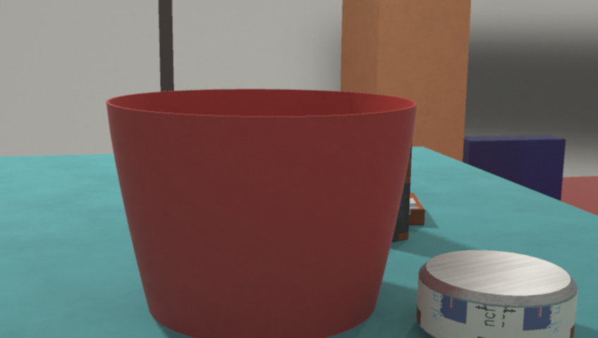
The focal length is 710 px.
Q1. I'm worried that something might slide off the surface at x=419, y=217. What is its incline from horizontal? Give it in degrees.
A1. 90 degrees

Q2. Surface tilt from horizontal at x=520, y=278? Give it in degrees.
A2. 0 degrees

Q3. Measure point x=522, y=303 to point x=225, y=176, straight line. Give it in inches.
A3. 6.3 inches

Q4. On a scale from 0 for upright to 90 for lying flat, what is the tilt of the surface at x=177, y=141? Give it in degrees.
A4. 5 degrees

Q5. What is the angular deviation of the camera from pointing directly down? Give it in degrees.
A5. 79 degrees

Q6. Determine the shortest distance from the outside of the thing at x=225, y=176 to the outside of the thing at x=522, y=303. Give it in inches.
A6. 0.8 inches

